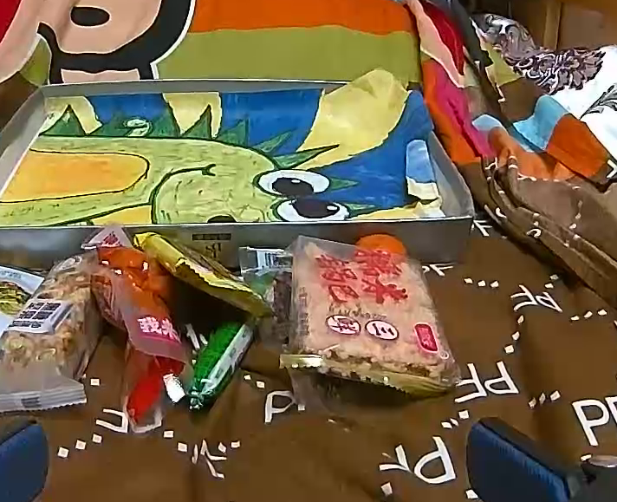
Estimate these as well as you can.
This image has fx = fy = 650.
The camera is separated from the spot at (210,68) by 62 centimeters.
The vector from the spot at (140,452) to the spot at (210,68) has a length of 45 centimeters.
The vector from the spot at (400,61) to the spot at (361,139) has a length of 15 centimeters.
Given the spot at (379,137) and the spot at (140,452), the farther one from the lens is the spot at (379,137).
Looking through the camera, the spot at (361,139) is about 55 centimeters away.
